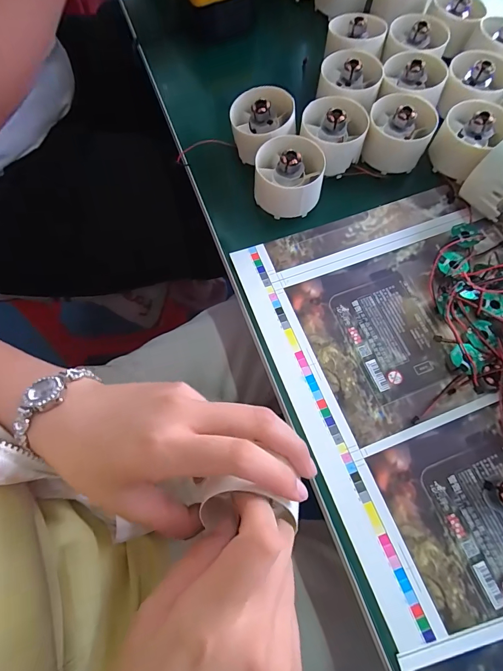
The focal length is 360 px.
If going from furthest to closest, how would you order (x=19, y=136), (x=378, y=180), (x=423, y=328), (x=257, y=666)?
(x=19, y=136) → (x=378, y=180) → (x=423, y=328) → (x=257, y=666)

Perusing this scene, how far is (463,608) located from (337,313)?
18.4 cm

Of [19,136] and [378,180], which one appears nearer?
[378,180]

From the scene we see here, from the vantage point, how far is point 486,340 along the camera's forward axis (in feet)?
0.777

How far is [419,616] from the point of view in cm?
19.3

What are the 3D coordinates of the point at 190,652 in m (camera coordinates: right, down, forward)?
(-0.023, 0.119, 0.134)

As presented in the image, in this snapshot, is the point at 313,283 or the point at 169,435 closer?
the point at 169,435

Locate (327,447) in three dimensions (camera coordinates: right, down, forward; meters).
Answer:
(0.048, 0.070, 0.226)

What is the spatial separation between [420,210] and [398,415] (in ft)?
0.555

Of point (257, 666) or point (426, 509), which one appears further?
point (426, 509)

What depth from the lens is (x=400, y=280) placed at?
0.879 feet

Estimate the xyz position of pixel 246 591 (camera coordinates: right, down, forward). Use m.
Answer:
(-0.002, 0.098, 0.137)

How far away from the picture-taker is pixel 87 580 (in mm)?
262

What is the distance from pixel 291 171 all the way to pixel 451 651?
30.5 centimetres

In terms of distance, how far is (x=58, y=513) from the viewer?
0.283 m

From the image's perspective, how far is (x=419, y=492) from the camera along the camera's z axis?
21.6 cm

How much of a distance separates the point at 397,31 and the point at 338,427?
0.356 metres

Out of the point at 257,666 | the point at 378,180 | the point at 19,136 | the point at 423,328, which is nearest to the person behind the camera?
the point at 257,666

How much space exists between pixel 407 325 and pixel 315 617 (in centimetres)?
29.6

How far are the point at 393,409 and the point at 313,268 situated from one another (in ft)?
0.380

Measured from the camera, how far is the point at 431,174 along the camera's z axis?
304mm

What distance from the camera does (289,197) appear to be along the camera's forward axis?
262mm

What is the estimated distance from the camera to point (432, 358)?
24.6 cm
